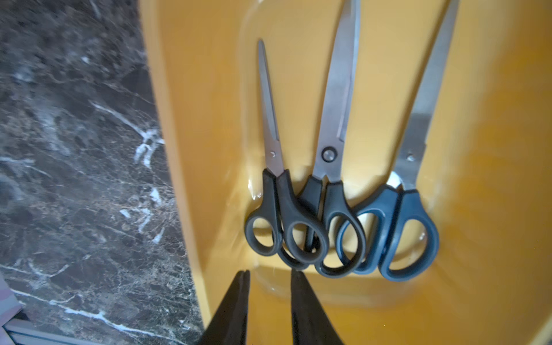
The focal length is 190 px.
depth of pixel (132, 306):
22.7 cm
pixel (363, 90) depth estimate:
11.6 cm
depth to pixel (67, 112):
14.7 cm
pixel (455, 287) depth:
12.4 cm
viewer distance to pixel (429, 78):
10.8 cm
deeper of pixel (107, 296) and pixel (470, 74):
pixel (107, 296)
pixel (429, 78) → pixel (67, 112) length:
24.7 cm
pixel (455, 287) / pixel (363, 90) distance:
13.2 cm
